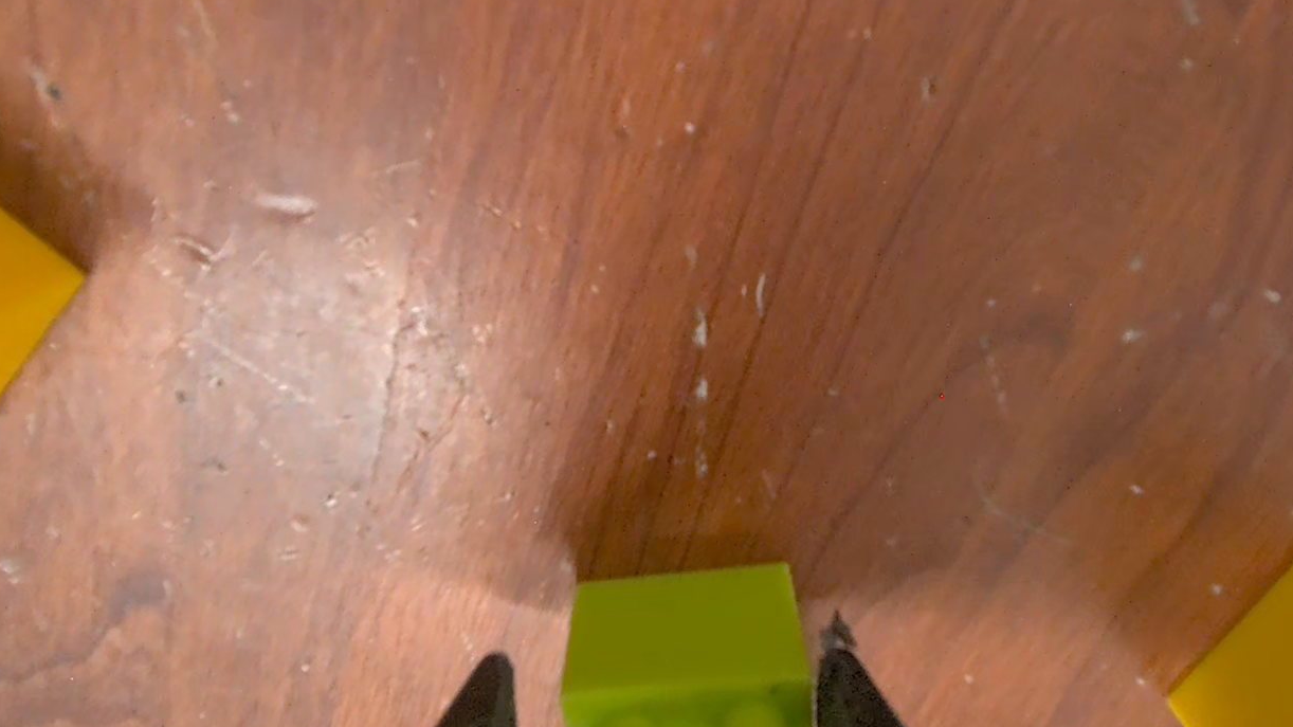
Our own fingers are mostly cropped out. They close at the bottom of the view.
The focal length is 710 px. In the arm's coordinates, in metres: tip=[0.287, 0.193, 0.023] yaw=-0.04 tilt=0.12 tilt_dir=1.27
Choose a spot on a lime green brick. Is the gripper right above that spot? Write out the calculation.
Lime green brick: at (692, 725)
Spot straight below the gripper: (691, 705)
Error right in the picture ≈ 0.001 m
Error up in the picture ≈ 0.005 m (measured parallel to the ground, though from here the point appears below the landing spot)
Picture right, in the arm's axes = (cos(yaw), sin(yaw)) = (cos(-0.04), sin(-0.04)) = (0.999, -0.040)
Picture up, in the arm's axes = (-sin(yaw), cos(yaw)) = (0.040, 0.999)
Move = error right × picture right + error up × picture up = 0.001 × (0.999, -0.040) + 0.005 × (0.040, 0.999) = (0.001, 0.005) m
Target = tip + move = (0.287, 0.193) + (0.001, 0.005) = (0.288, 0.198) m
Length of the move = √(0.001² + 0.005²) = 0.005 m
Lined up (within 0.02 m)? 0.005 < 0.02, so yes
